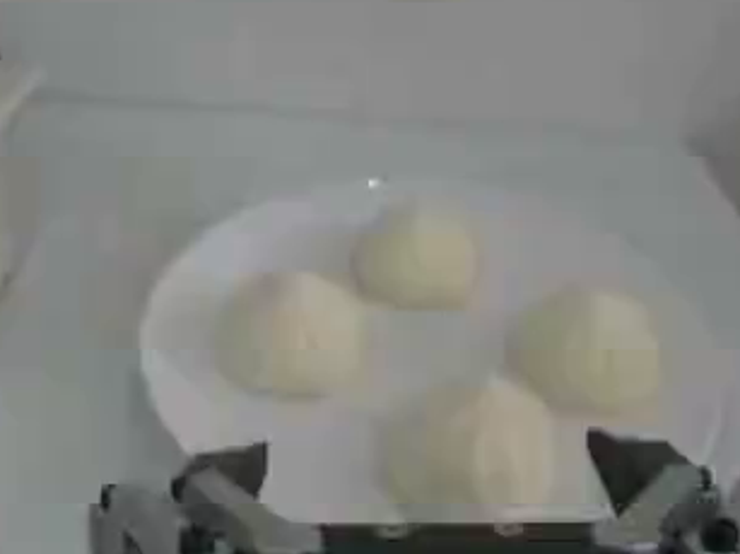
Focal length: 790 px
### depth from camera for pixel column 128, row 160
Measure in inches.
24.4 in

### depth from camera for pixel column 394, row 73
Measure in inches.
26.7 in

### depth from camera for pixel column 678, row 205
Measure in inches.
23.5 in

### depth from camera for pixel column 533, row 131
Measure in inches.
27.4 in

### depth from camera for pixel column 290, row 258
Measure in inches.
19.7 in

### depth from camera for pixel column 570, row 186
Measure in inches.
24.2 in

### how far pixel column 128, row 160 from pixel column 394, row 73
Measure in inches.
9.2 in

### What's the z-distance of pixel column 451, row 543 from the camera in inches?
5.1 in

